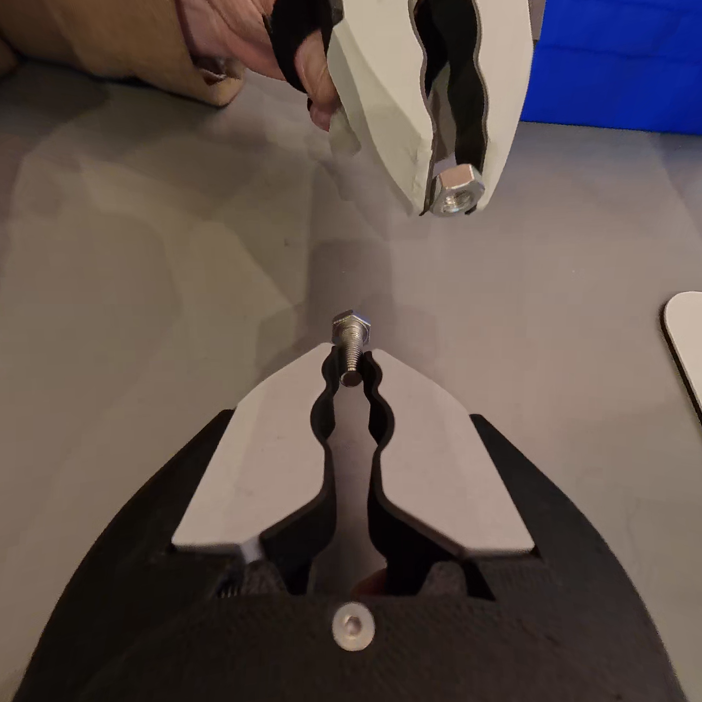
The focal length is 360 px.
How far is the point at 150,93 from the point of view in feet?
0.87

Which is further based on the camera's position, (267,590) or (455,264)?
(455,264)

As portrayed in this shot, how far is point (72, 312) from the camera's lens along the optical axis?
0.18 m

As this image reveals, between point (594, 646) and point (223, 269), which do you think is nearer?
point (594, 646)

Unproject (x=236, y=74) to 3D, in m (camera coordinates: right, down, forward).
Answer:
(-0.080, -0.192, 0.268)

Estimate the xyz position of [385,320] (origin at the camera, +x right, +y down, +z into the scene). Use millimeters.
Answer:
(19, -16, 200)

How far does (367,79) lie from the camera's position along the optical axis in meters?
0.11

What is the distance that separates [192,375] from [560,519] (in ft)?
0.52

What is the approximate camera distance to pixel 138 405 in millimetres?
163

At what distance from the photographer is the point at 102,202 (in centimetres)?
21.5

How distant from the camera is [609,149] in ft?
0.98

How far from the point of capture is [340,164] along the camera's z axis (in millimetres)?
254

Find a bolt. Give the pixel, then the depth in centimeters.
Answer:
(349, 343), 14.3 centimeters

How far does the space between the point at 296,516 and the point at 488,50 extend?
0.15m

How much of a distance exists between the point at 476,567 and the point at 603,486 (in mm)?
151

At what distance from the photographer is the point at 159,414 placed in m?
0.16

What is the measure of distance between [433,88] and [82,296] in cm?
19.2

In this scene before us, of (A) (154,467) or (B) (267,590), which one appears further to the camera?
(A) (154,467)
